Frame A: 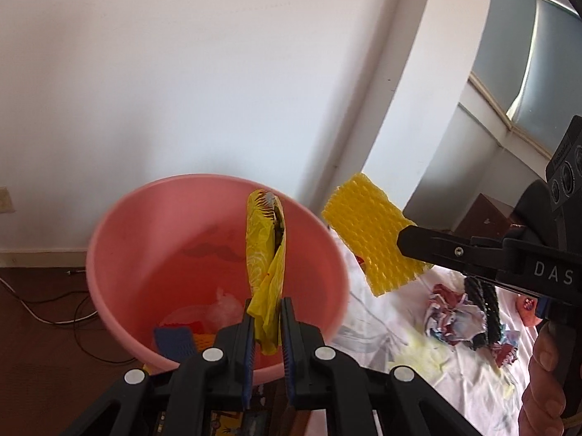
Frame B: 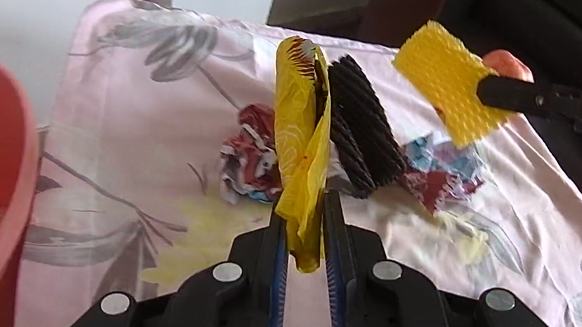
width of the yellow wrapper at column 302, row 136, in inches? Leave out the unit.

0.7

